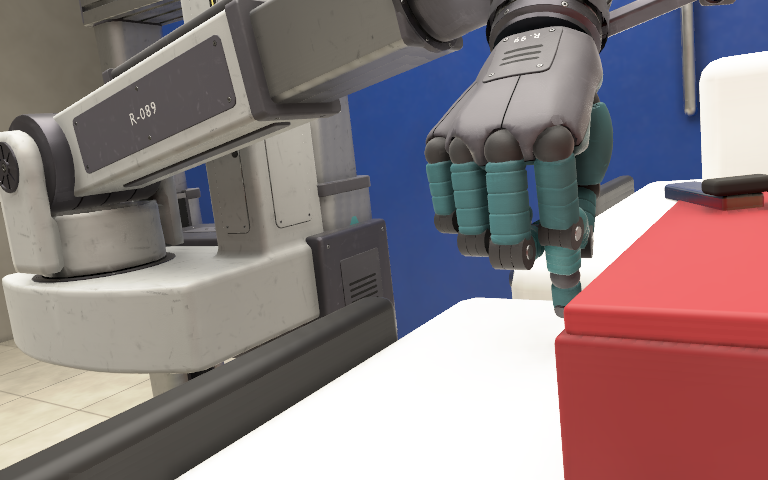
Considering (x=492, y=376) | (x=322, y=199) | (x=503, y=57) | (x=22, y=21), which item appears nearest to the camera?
(x=492, y=376)

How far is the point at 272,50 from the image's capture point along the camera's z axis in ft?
1.605

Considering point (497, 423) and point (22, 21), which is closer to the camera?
point (497, 423)

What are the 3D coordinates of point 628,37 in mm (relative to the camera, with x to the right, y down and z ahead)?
(763, -632, 1964)

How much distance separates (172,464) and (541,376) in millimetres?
162

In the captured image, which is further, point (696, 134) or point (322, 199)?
point (696, 134)

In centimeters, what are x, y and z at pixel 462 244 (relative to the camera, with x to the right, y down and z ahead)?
(3.7, 0.2, 29.8)

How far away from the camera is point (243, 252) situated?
2.366 ft

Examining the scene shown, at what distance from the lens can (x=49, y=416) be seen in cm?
259.5

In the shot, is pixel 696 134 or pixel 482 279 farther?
pixel 482 279

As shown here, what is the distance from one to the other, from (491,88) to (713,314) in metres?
0.193

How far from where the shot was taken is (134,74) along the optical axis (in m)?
0.587

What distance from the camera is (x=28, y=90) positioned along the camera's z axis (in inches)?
159.00

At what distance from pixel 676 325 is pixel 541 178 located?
0.485ft

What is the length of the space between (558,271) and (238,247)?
0.501 meters

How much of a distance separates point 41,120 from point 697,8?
1828mm

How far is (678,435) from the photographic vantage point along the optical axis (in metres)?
0.133

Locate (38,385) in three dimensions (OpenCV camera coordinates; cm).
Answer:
(-164.7, 69.4, 300.1)

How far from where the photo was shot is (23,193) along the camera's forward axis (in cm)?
66.8

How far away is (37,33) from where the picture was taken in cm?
409.0

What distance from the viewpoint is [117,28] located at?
94.9cm

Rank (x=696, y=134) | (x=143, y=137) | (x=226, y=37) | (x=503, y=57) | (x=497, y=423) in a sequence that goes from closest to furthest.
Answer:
(x=497, y=423) < (x=503, y=57) < (x=226, y=37) < (x=143, y=137) < (x=696, y=134)

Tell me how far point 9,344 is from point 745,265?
4.406 metres
